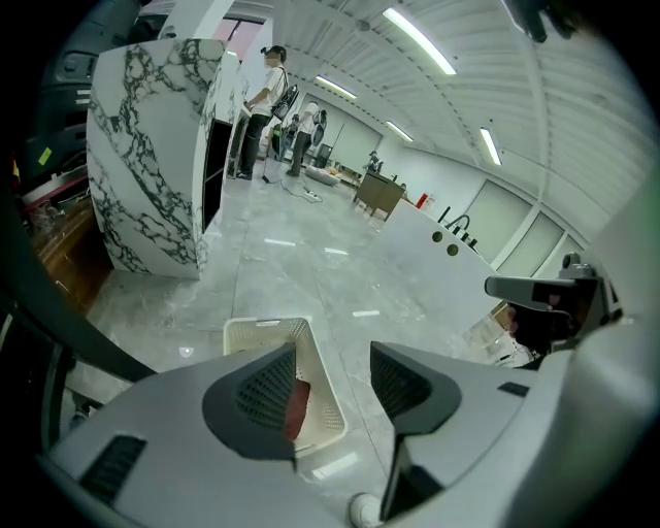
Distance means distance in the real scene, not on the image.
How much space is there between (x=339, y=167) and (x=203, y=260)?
6697 millimetres

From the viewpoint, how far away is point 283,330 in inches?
17.56

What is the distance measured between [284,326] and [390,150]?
25.839 feet

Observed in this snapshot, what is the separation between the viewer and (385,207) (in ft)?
9.811

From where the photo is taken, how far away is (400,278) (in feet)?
4.470

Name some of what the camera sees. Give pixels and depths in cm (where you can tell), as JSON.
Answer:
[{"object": "basket", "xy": [259, 329], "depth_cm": 41.1}, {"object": "marbled counter", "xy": [156, 156]}, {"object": "towel", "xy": [300, 405]}]

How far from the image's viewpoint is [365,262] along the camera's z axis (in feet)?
4.251

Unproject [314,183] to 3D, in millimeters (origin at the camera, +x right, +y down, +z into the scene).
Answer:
(-472, -1934, 3390)

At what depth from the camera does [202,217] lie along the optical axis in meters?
0.470

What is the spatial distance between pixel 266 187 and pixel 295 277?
1.617 metres

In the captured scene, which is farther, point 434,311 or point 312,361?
point 434,311

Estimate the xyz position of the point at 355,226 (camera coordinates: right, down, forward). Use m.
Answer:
(0.275, -0.511, 1.990)

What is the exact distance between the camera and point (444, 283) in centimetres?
127.5

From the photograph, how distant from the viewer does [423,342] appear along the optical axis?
2.686 ft

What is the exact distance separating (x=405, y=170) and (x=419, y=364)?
7.184m

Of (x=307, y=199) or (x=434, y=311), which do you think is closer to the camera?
(x=434, y=311)

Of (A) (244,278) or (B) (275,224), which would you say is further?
(B) (275,224)

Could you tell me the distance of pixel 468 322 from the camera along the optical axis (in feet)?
3.498
